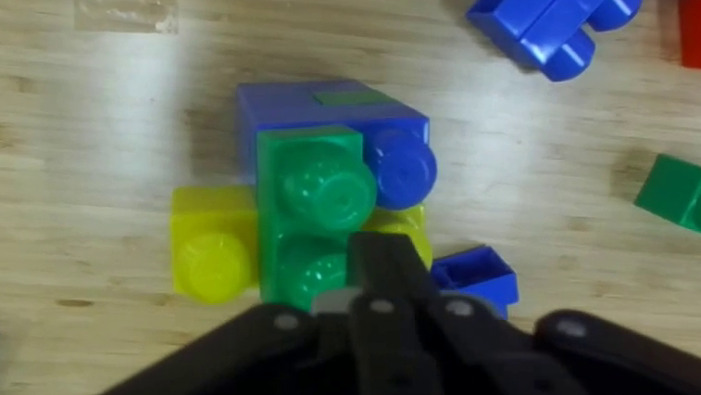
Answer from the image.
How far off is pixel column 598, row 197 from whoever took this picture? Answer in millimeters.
390

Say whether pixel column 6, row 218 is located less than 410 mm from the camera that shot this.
yes

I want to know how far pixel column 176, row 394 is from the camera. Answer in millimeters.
97

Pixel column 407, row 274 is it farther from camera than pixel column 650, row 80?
no

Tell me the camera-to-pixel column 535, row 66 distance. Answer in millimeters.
334

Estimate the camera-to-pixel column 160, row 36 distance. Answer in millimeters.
320

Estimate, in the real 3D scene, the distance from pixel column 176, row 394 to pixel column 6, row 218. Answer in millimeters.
277

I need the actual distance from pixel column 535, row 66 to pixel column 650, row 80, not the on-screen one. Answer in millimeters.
81

